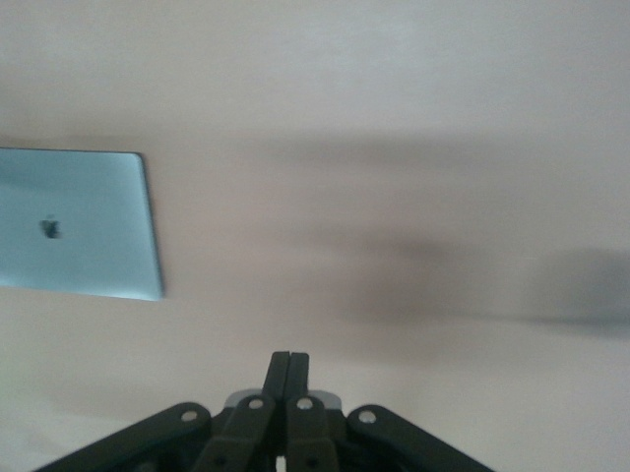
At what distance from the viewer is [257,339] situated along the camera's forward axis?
55.6 cm

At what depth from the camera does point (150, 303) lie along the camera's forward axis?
0.559 m

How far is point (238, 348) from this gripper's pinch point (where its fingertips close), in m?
0.430

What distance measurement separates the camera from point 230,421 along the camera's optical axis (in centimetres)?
10.9

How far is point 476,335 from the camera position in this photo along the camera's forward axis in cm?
50.2

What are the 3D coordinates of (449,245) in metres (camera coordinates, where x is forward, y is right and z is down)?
(0.463, 0.160, 0.010)

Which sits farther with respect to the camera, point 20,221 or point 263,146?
point 20,221

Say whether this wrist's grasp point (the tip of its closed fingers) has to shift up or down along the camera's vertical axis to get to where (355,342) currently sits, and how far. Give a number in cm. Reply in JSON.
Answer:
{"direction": "down", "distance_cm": 8.8}

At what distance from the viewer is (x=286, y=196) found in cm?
47.0

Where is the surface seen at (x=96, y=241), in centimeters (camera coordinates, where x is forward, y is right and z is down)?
(52.6, -30.6, 0.5)

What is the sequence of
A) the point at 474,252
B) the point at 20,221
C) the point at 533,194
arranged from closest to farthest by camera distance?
the point at 533,194 → the point at 474,252 → the point at 20,221

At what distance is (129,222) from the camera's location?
50.6 cm

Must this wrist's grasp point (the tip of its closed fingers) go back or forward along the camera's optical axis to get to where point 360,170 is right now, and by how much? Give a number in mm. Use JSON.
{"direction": "forward", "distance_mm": 282}

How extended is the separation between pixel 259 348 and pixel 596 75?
1.715 feet

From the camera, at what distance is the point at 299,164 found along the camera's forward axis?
454 mm

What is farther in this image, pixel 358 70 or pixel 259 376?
pixel 259 376

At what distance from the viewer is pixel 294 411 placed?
0.373 ft

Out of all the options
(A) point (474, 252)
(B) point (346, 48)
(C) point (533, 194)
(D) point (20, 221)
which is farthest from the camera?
(D) point (20, 221)

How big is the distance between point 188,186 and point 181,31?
0.176 meters

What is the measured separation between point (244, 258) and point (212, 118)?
18.1cm

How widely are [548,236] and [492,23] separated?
0.796 ft

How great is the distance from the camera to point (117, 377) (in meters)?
0.625

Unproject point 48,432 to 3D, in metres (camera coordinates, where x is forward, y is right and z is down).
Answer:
(0.704, -0.501, 0.363)

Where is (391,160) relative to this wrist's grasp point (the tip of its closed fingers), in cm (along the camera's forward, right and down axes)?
(27.3, 9.5, -14.8)

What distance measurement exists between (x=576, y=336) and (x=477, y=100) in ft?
1.071

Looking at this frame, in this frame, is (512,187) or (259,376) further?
(259,376)

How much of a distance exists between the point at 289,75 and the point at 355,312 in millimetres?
308
